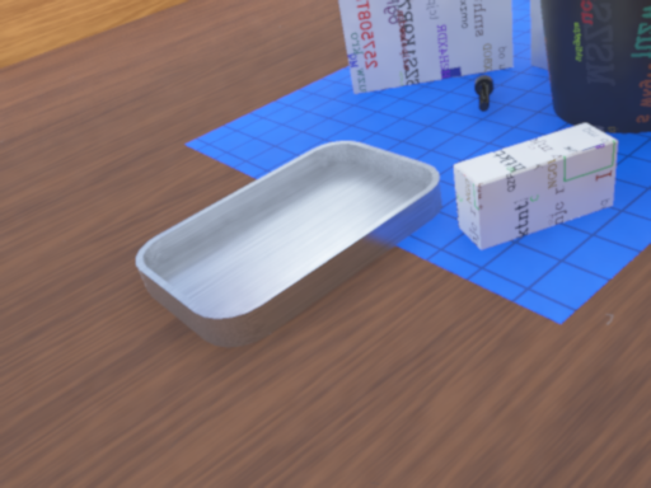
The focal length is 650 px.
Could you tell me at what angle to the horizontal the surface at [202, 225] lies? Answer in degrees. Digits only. 90
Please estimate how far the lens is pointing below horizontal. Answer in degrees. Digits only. 34
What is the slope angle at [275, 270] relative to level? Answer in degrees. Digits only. 0
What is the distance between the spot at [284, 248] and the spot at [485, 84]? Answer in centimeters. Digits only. 17.3
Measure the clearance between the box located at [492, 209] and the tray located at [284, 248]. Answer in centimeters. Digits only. 1.4
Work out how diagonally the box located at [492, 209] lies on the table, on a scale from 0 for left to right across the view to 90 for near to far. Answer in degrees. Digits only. 17
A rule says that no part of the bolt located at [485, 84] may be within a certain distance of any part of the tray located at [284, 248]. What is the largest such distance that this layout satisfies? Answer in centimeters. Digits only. 7.5
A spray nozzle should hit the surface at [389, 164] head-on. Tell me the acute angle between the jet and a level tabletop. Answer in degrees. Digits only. 0
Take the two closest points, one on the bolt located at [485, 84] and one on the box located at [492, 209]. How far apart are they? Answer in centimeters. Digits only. 9.0
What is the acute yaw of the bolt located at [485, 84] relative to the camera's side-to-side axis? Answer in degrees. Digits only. 78
